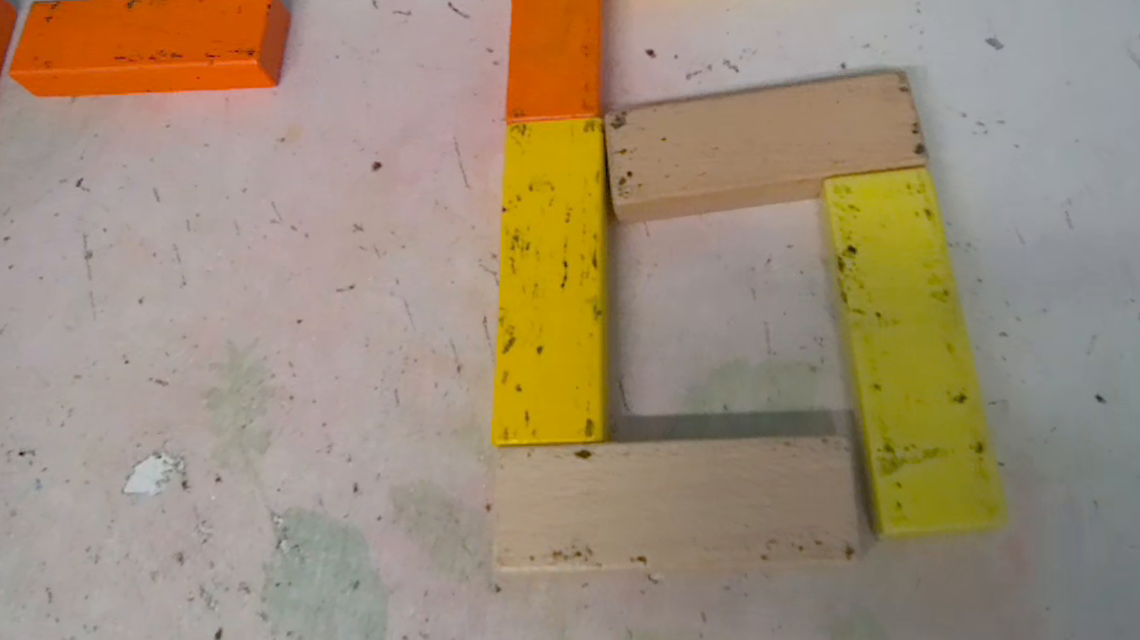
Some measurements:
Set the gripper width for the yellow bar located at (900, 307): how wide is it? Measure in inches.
1.2 inches
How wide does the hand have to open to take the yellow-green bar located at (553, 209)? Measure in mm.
29 millimeters
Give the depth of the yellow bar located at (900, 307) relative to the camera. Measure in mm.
220 millimeters
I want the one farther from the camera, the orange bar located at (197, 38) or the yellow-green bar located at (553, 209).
The orange bar
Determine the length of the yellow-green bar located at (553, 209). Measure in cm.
8.8 centimeters
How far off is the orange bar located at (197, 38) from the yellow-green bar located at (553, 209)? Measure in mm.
140 millimeters
